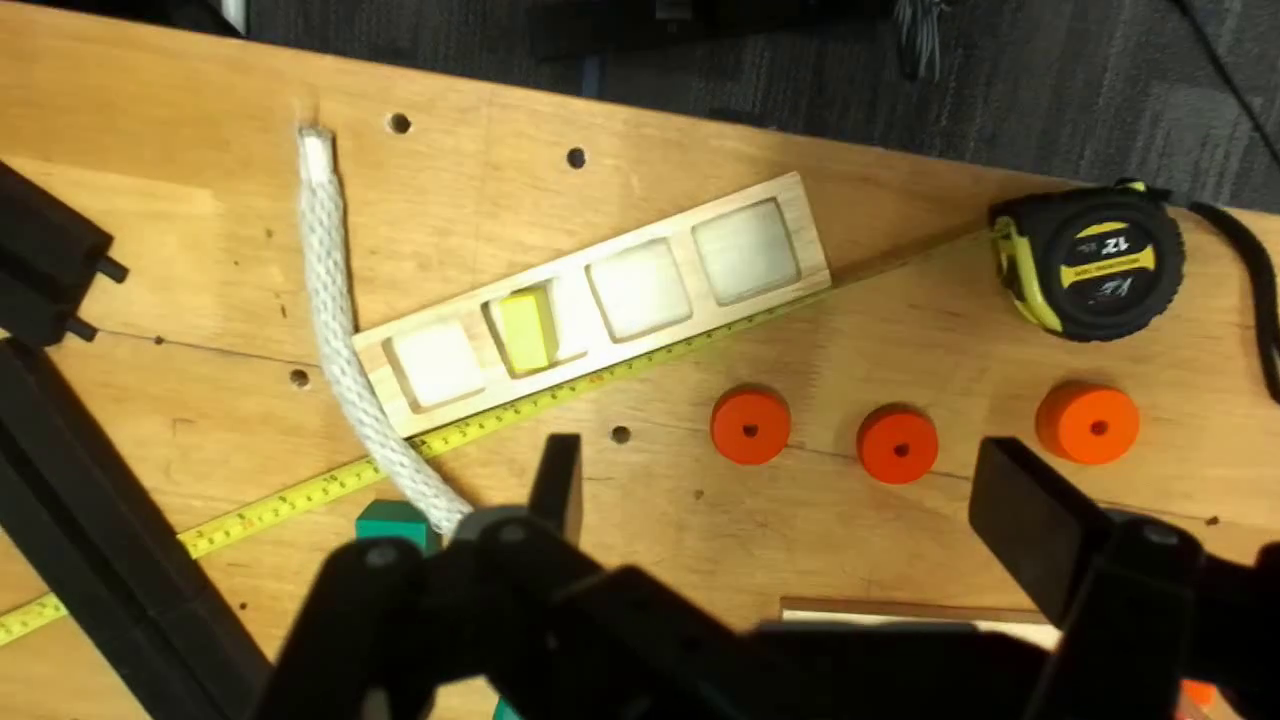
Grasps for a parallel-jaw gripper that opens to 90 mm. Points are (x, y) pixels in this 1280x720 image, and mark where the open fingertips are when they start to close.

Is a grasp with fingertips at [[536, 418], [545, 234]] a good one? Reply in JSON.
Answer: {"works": true}

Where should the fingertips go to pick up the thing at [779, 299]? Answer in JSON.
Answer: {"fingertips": [[480, 247], [594, 406]]}

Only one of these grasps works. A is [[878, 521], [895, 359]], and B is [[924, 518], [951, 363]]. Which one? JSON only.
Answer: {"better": "A", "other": "slips"}

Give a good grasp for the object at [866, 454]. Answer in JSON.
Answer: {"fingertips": [[844, 479], [946, 402]]}

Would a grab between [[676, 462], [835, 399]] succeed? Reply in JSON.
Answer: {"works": true}

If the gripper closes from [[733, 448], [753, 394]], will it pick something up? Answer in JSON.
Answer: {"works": false, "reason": "too_narrow"}

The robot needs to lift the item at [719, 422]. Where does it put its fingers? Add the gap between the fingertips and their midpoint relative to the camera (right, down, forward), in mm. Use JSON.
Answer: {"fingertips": [[689, 440], [813, 403]], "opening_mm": 61, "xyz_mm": [51, 27, 349]}

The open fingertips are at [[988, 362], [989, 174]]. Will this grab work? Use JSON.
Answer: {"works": false, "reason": "slips"}

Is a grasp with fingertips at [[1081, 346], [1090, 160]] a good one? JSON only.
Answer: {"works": true}

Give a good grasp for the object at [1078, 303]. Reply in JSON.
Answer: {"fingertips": [[1045, 355], [1112, 151]]}

